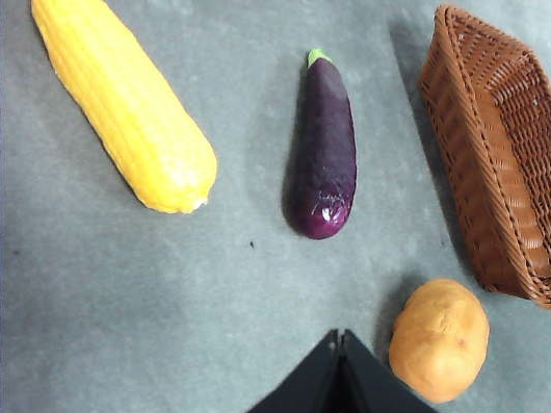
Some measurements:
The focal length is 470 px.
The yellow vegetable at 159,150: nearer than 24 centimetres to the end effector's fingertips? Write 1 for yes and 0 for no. 1
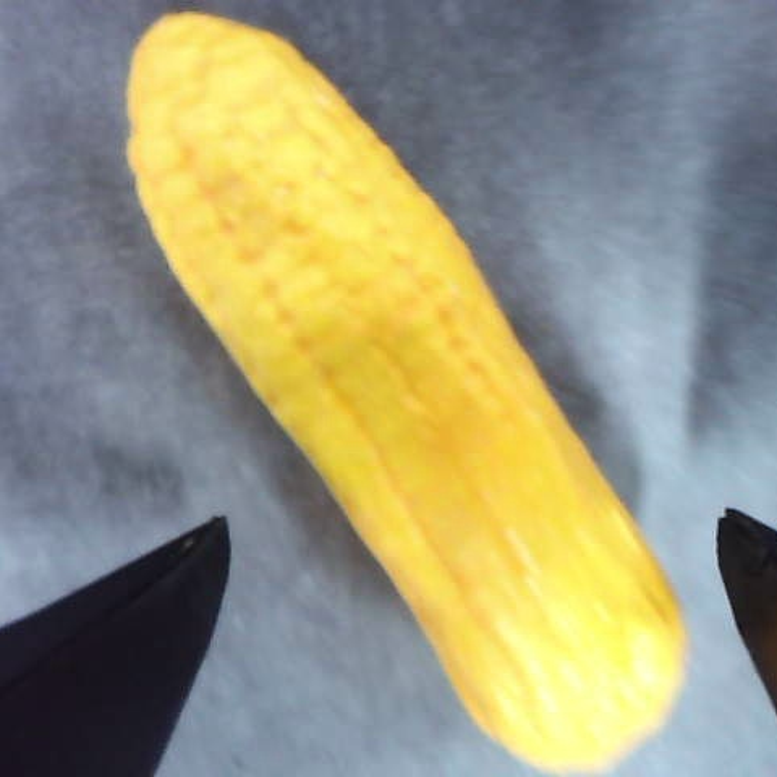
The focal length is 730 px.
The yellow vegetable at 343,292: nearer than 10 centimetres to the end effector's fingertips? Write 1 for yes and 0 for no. 1
